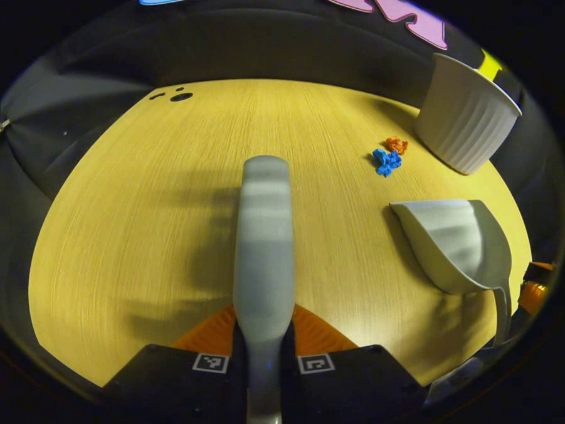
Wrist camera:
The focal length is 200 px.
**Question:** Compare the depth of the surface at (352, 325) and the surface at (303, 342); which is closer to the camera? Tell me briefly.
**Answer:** The surface at (303, 342) is nearer the lens.

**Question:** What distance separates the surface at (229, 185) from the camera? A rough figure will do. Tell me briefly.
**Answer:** 21 cm.

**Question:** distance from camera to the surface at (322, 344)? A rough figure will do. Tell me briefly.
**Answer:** 8 cm, roughly.

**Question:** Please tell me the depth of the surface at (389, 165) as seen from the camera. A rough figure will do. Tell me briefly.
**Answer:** That's 26 cm.

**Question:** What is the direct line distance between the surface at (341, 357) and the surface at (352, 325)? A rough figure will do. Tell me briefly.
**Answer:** I'd say 9 cm.

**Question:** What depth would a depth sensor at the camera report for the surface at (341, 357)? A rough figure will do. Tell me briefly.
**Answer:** About 7 cm from the camera.

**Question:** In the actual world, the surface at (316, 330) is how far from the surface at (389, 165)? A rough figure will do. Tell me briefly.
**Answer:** Straight line: 26 cm.

